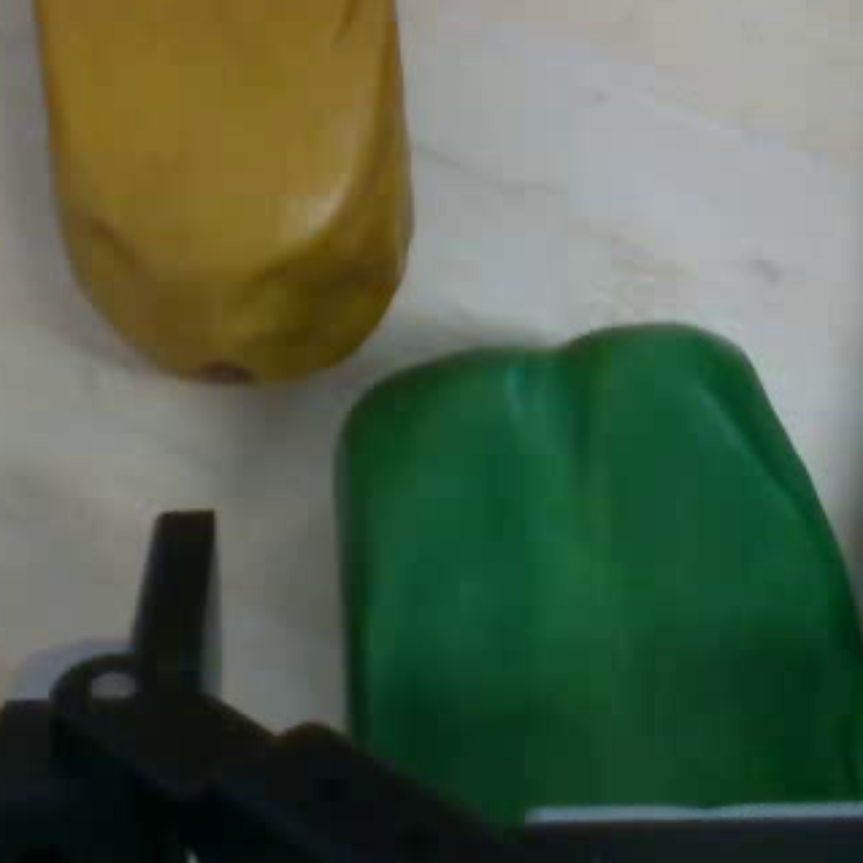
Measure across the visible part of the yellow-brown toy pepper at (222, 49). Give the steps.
Actual span: about 4.4 cm
Endpoints: (43, 62), (399, 38)
Span in the image = sqrt((399 - 43)^2 + (62 - 38)^2) = 357 px
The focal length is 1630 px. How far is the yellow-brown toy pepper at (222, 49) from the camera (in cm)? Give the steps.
Depth = focal length * actual span / span in the image = 1630 * 4.4 / 357 = 20.1 cm
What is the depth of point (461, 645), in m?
0.188
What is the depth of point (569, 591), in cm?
18.7
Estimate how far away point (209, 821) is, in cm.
11.9
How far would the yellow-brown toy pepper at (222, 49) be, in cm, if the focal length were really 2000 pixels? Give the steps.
Depth = focal length * actual span / span in the image = 2000 * 4.4 / 357 = 24.6 cm
